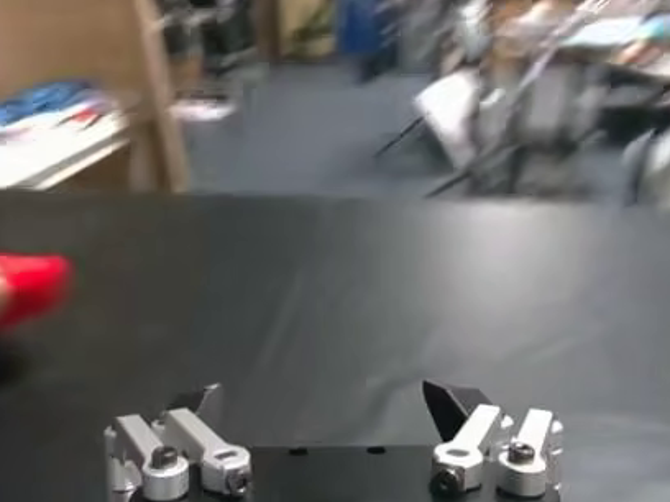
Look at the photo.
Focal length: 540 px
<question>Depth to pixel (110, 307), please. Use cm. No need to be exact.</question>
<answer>48 cm</answer>
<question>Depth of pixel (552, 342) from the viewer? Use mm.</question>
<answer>459 mm</answer>
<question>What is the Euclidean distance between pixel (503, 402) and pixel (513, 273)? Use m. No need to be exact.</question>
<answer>0.21 m</answer>
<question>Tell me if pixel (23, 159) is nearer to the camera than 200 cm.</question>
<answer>yes</answer>
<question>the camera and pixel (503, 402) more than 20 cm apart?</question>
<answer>yes</answer>
